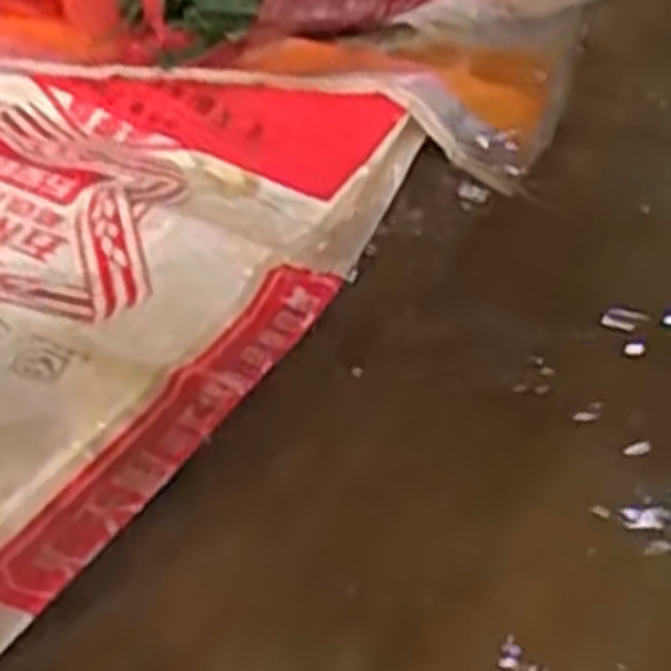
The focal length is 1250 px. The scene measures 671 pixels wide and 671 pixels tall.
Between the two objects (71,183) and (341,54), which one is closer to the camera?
(71,183)

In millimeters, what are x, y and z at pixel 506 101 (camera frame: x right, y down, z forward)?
(140, -187, 1040)

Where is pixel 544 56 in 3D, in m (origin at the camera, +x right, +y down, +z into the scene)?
(0.184, -0.241, 1.123)

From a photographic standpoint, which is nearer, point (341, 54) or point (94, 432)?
point (94, 432)

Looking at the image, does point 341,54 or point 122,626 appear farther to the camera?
point 341,54

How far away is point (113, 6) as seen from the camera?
1095 millimetres

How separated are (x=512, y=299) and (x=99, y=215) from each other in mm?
285

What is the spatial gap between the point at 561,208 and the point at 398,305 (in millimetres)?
159

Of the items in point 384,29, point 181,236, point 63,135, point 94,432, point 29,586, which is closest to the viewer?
point 29,586

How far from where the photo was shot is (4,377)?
77.3 centimetres

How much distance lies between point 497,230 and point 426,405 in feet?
0.557

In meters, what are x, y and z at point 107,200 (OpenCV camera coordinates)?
(-0.151, -0.088, 0.891)

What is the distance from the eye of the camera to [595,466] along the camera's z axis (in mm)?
737

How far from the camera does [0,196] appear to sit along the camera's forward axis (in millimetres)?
905

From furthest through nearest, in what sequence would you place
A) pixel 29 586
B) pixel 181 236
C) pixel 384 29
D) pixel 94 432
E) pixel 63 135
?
pixel 384 29
pixel 63 135
pixel 181 236
pixel 94 432
pixel 29 586

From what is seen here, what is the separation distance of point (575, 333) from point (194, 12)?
1.399 feet

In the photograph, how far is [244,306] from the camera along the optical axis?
85.2 cm

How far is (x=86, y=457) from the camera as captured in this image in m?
0.725

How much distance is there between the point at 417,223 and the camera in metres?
0.937

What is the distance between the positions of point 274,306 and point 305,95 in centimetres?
21.9

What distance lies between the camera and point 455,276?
0.906 metres

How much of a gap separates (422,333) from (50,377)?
0.826 feet

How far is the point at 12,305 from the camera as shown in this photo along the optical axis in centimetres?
82.6
